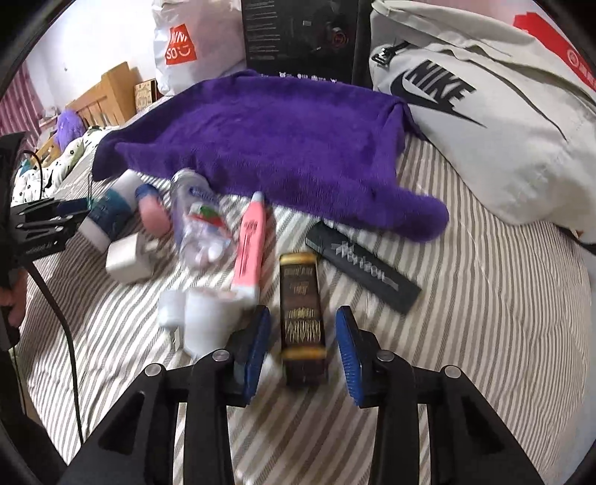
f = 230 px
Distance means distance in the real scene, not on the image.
What's the distance between pixel (444, 386) and pixel (129, 361)?
Answer: Pixel (129, 361) lies at a distance from pixel (444, 386) of about 16.9 cm.
From the camera, how far is pixel (444, 386)?
Answer: The photo places pixel (444, 386) at a depth of 5.4 cm.
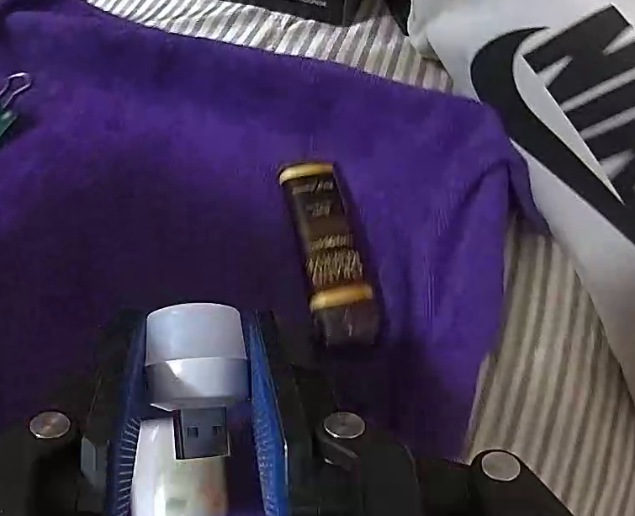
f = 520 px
What's the distance between pixel (353, 331) and pixel (616, 98)?
Answer: Pixel (616, 98) lies at a distance from pixel (353, 331) of about 11.9 cm.
From the camera, how far is pixel (44, 53)?
Answer: The photo places pixel (44, 53) at a depth of 22.6 cm.
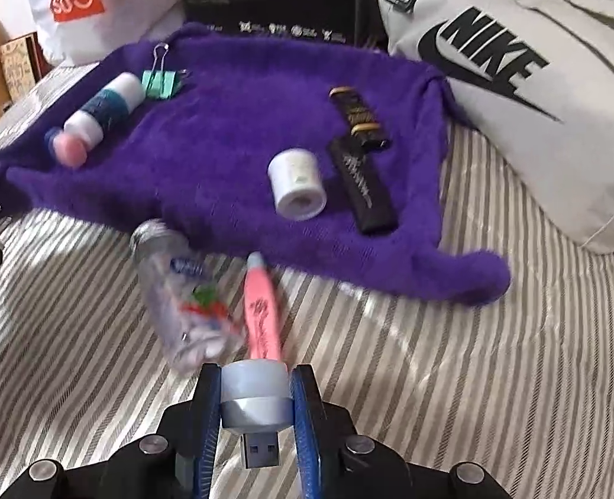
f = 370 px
What's the distance between pixel (38, 428) and pixel (136, 102)?
Answer: Pixel (136, 102) lies at a distance from pixel (38, 428) of about 27.6 cm.
From the camera, how far is pixel (71, 244)?
Answer: The photo places pixel (71, 244) at a depth of 21.7 cm.
